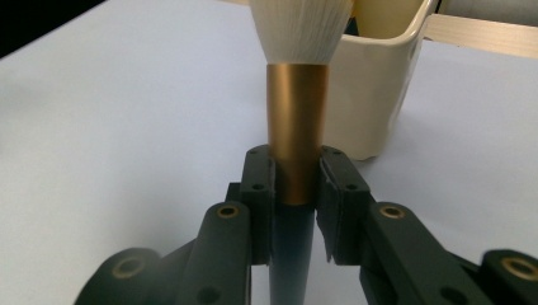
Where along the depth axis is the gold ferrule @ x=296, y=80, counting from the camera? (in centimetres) approximately 7.9 cm
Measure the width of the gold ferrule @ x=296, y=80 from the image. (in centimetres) approximately 1.6 cm
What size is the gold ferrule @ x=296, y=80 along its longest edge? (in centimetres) approximately 4.5 cm
